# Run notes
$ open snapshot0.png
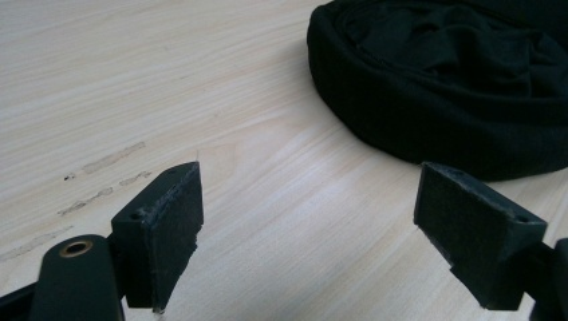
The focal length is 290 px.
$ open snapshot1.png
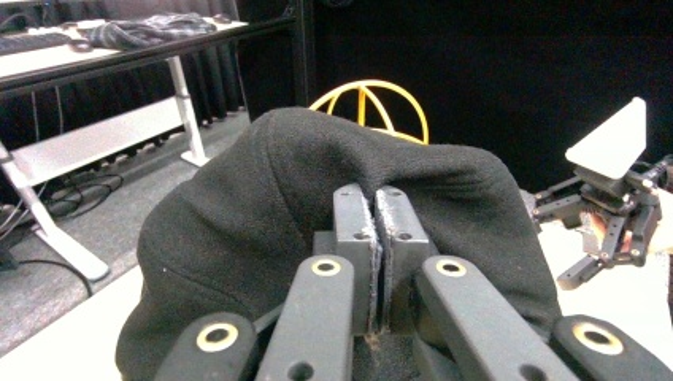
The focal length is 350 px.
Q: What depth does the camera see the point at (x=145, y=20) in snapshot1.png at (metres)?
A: 1.113 m.
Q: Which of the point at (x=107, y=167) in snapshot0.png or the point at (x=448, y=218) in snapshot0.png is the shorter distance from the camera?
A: The point at (x=448, y=218) in snapshot0.png.
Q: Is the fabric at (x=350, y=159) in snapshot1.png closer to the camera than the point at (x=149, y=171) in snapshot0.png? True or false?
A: True.
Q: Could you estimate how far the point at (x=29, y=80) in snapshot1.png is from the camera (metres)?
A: 0.816 m.
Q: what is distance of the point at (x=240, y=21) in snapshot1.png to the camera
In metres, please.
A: 1.431 m.
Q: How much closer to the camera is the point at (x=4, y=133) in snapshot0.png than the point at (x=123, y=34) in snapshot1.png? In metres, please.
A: 0.798 m.
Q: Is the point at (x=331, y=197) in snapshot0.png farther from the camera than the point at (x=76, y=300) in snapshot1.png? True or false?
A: False.
